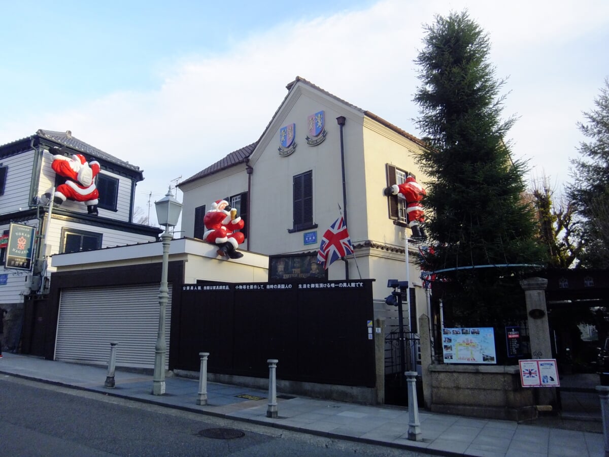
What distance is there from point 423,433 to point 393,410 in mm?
1831

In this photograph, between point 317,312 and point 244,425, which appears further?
point 317,312

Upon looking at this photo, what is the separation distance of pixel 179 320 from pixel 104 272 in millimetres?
3908

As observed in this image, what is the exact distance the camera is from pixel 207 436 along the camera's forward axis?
23.0 feet

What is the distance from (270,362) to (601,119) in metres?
14.9

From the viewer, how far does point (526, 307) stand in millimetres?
9531

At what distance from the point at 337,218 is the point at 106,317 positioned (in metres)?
8.53

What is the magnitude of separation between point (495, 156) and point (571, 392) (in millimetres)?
6292

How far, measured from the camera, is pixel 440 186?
422 inches

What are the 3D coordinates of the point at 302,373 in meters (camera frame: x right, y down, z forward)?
(-0.04, 3.49, 10.60)

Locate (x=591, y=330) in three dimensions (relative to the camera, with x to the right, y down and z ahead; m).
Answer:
(20.25, 7.18, 31.17)

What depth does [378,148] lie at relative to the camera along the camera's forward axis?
1559 centimetres

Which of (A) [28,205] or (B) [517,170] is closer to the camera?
(B) [517,170]

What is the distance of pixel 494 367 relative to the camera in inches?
340

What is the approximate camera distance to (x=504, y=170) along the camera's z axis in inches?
404

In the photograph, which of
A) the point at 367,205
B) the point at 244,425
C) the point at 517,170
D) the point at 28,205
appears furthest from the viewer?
the point at 28,205

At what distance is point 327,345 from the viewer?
34.2ft

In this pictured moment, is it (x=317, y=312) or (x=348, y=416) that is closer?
(x=348, y=416)

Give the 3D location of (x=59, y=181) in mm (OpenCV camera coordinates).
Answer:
(-10876, -2085, 19625)

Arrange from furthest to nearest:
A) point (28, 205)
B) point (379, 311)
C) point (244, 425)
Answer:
point (28, 205) → point (379, 311) → point (244, 425)

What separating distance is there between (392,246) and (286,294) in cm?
522

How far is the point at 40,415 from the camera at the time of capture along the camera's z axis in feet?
26.0

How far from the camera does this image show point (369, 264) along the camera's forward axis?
46.2ft
